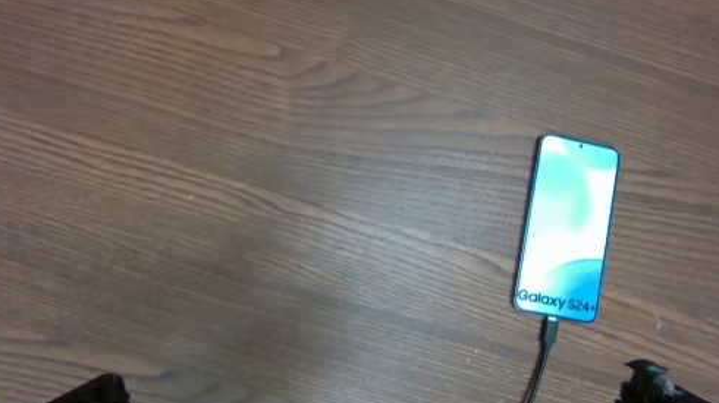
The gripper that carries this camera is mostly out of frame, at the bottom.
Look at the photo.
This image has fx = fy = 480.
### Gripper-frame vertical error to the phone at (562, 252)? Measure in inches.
4.9 inches down

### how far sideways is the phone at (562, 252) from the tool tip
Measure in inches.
6.9 inches right

